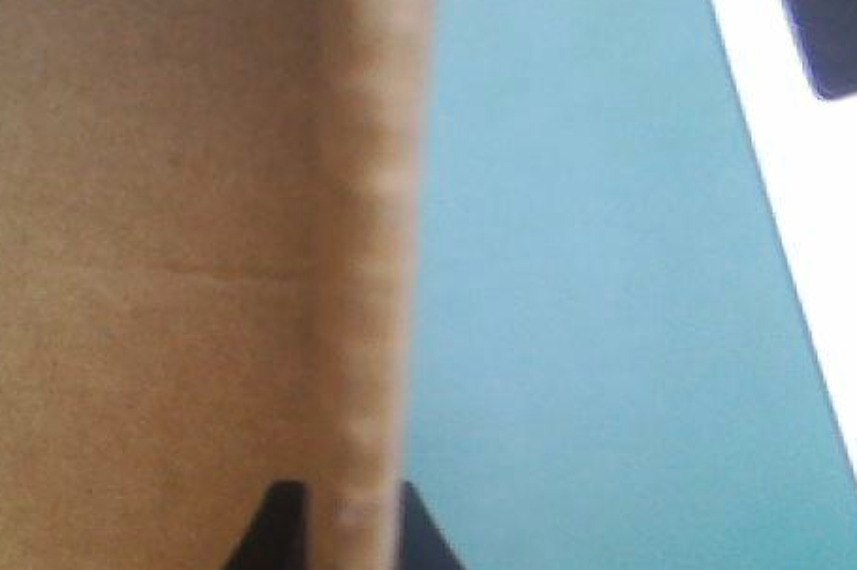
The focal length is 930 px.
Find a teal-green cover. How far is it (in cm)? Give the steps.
Location: (628, 461)
Opposite edges: (412, 431), (799, 314)
Size in the image = sqrt((799 - 412)**2 + (431 - 314)**2) = 404 px
Real size ~ 14.5 cm
Distance from the camera = focal length * real size / size in the image = 930 * 14.5 / 404 = 33.4 cm
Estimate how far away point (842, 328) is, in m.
0.336
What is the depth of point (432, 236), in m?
0.335
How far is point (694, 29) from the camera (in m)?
0.348
